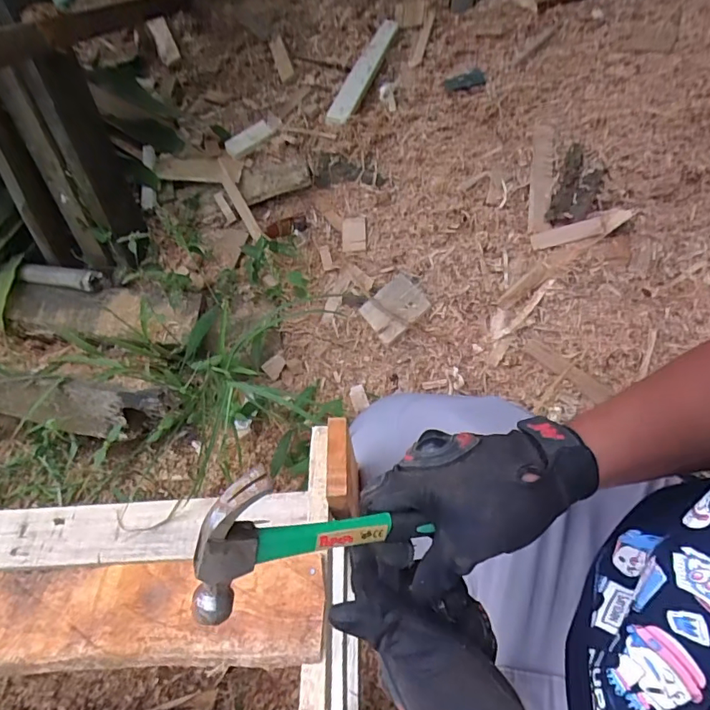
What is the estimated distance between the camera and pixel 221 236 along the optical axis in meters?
1.004

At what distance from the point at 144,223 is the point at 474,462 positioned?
0.933 meters

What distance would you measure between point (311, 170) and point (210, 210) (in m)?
0.230

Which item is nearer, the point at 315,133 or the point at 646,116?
the point at 646,116

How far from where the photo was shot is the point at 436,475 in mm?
320

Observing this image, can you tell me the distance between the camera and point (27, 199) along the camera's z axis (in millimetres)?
851

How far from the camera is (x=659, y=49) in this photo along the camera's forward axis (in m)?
0.794

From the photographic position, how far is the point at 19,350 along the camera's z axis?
901mm

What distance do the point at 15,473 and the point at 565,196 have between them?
1.128m

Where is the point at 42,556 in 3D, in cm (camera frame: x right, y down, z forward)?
(-45.3, 29.2, 69.2)

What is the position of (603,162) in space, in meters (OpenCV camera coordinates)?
(0.421, -0.327, 0.812)

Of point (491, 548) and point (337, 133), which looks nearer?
point (491, 548)

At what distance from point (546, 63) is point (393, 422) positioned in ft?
2.379

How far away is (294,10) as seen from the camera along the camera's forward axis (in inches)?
45.56

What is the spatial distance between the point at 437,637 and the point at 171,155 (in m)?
1.072

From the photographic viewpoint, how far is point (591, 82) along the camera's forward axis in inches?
33.20

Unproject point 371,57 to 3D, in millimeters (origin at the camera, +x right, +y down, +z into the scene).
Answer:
(36, -642, 1032)

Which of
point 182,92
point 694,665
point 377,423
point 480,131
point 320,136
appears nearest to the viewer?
point 694,665

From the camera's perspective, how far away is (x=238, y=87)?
1.117 meters

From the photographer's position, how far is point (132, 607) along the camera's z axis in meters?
0.443

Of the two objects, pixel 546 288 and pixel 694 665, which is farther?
pixel 546 288

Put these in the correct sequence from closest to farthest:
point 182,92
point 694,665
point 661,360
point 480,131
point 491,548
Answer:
point 694,665
point 491,548
point 661,360
point 480,131
point 182,92

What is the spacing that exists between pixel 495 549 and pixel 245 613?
24.4 cm
